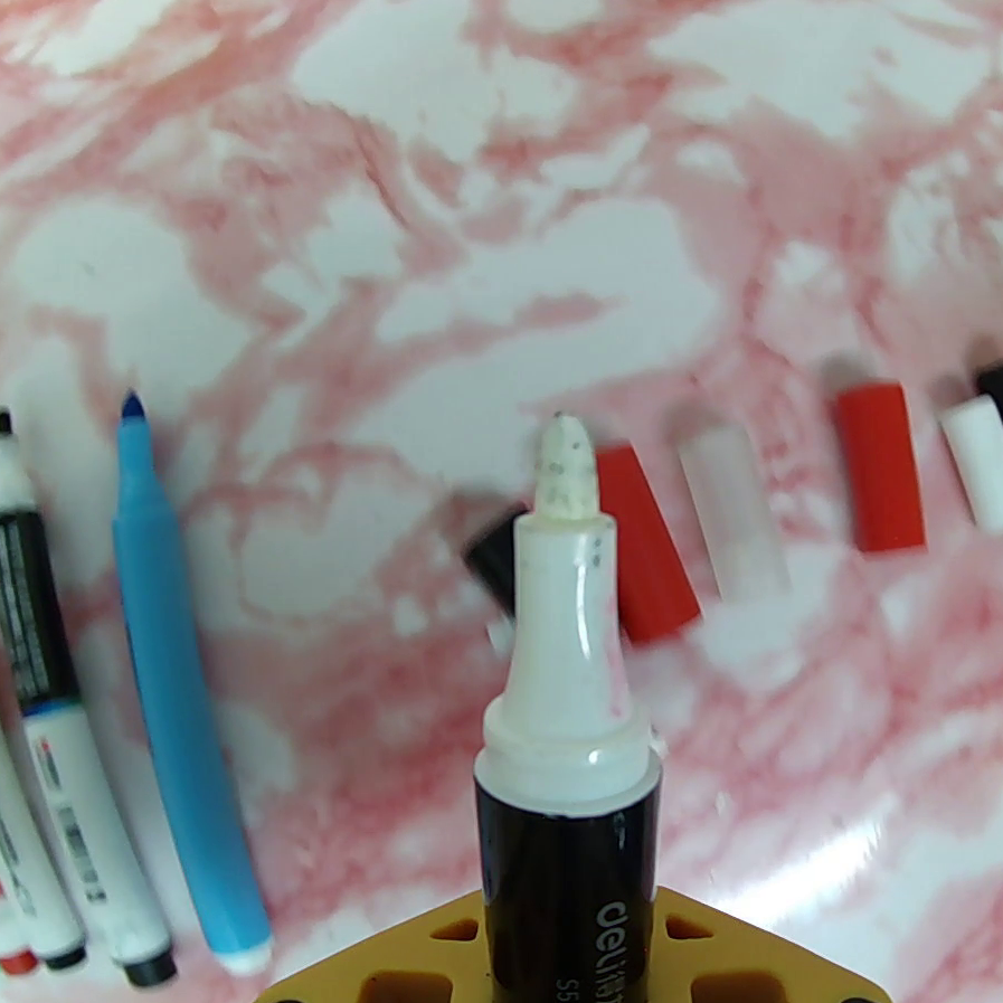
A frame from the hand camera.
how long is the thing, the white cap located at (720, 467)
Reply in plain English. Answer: 3.8 centimetres or so.
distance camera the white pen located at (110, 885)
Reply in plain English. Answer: 12.2 centimetres, roughly.
